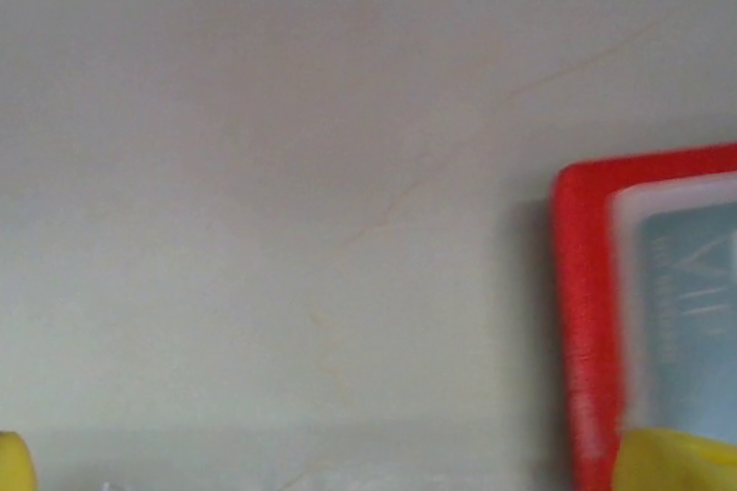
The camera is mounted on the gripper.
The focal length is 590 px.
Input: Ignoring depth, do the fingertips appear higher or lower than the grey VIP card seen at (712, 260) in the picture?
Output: The fingertips are lower in the picture.
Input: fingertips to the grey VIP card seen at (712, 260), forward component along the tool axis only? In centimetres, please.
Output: Only counting the approach direction, the grey VIP card seen at (712, 260) is forward of the fingertip plane by 3.4 cm.
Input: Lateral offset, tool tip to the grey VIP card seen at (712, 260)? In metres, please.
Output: The horizontal offset in the image from the tool tip to the grey VIP card seen at (712, 260) is 0.078 m right.
